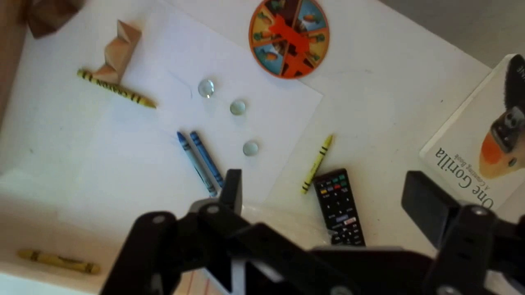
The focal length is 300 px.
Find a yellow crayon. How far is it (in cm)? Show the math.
Pixel: (318, 164)
Opposite edges: (302, 193), (332, 133)
Size in pixels = √((332 − 302)² + (193 − 133)²) = 67 px
Actual size ≈ 8.8 cm
Distance = focal length × actual size / size in pixels = 300 × 8.8 / 67 = 39.4 cm
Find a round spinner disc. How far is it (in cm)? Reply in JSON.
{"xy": [289, 38], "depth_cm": 35.0}
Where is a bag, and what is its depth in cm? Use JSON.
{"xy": [286, 225], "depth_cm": 41.2}
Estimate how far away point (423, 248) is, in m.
0.46
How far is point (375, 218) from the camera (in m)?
0.44
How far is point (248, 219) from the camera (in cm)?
40.1
